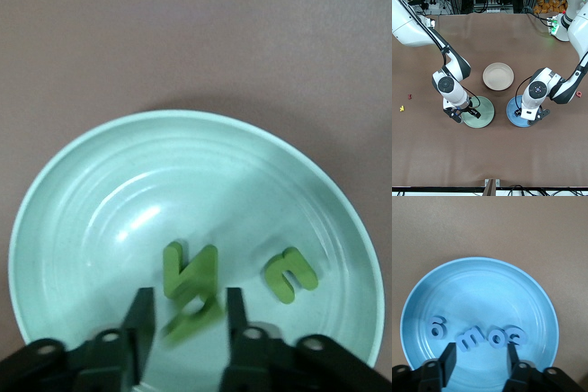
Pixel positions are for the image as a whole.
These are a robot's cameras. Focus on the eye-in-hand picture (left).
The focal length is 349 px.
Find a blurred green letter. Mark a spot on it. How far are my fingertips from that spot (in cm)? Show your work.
Where the fingertips would meet: pixel (189, 304), depth ~ 16.4 cm
Blurred green letter: pixel (190, 321), depth ~ 19.3 cm
Ahead = object depth - fingertip depth = 19.3 - 16.4 = 2.9 cm
Right of the fingertips ~ -0.2 cm
Down from the fingertips ~ 2.0 cm
Straight-line distance = sqrt(ahead**2 + right**2 + down**2) = sqrt(2.9**2 + (-0.2)**2 + 2.0**2) = 3.5 cm
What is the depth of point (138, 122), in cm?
17.4
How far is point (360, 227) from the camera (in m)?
0.168
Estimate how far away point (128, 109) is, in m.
0.208
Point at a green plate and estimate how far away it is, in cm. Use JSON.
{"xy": [103, 194], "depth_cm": 19.8}
